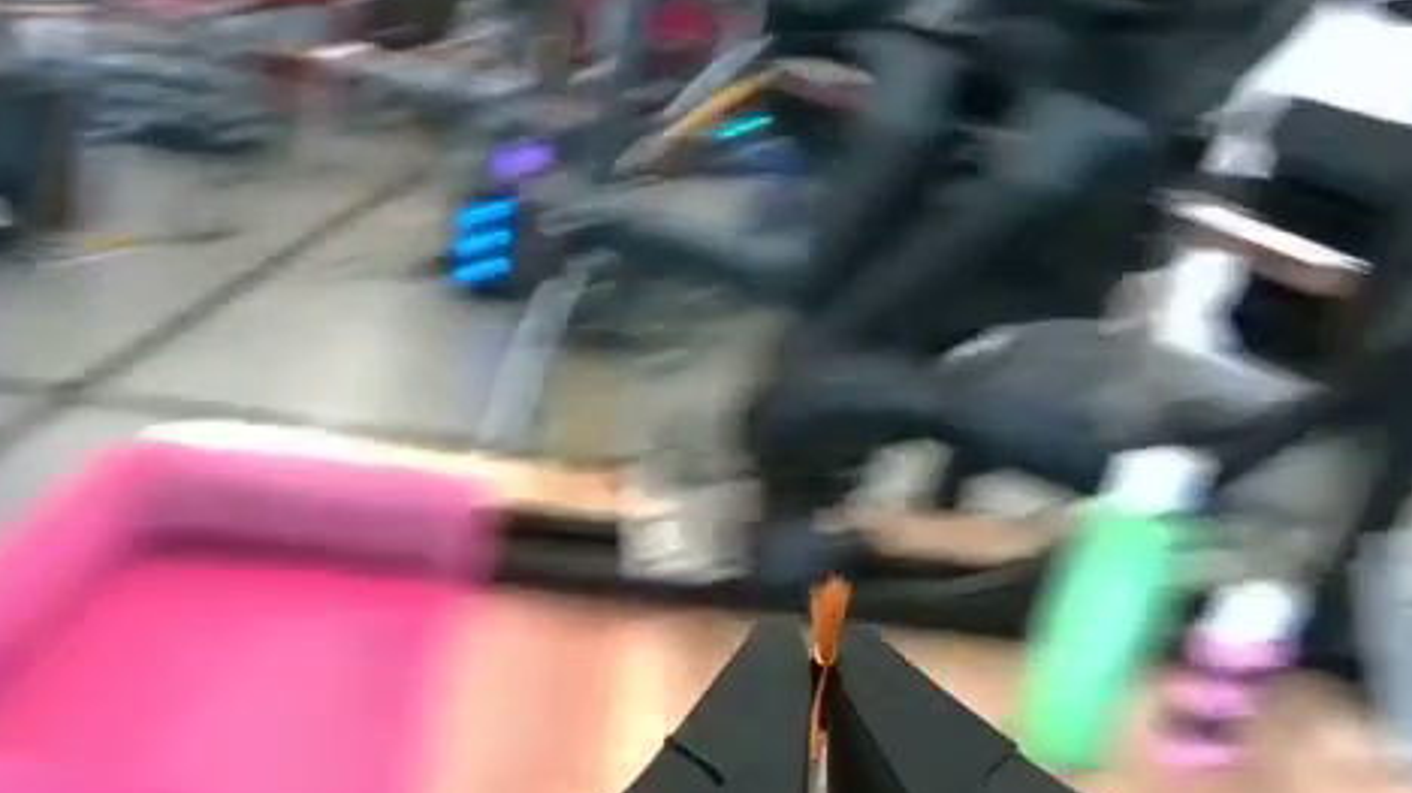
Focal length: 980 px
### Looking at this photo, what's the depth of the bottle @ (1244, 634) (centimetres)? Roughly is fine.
49 centimetres

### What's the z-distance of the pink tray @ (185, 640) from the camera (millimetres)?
459 millimetres

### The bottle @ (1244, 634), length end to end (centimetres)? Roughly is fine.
11 centimetres

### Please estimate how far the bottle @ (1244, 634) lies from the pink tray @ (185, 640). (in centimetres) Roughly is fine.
52 centimetres

